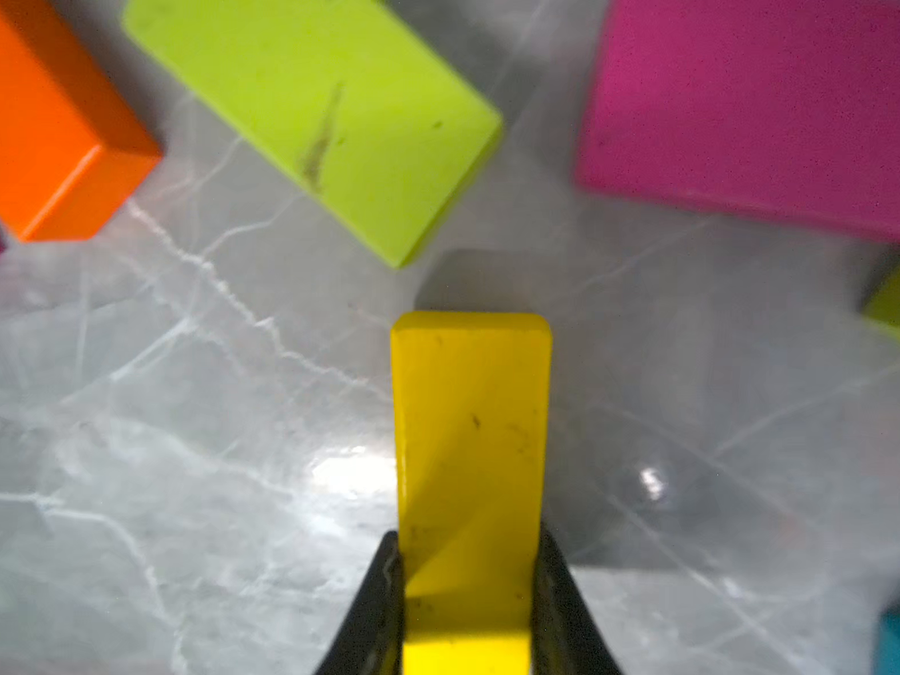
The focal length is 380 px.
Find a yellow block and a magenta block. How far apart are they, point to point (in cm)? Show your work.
Yellow block: pixel (471, 363), depth ≈ 7.2 cm
Magenta block: pixel (780, 110), depth ≈ 5.9 cm
Gap across the image ≈ 6.0 cm
Depth gap = 7.2 − 5.9 = 1.3 cm
Straight-line distance = √(gap across the image² + depth gap²) = √(6.0² + 1.3²) = 6.1 cm
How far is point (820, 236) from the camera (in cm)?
7.3
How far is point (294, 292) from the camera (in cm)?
8.8
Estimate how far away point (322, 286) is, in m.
0.087
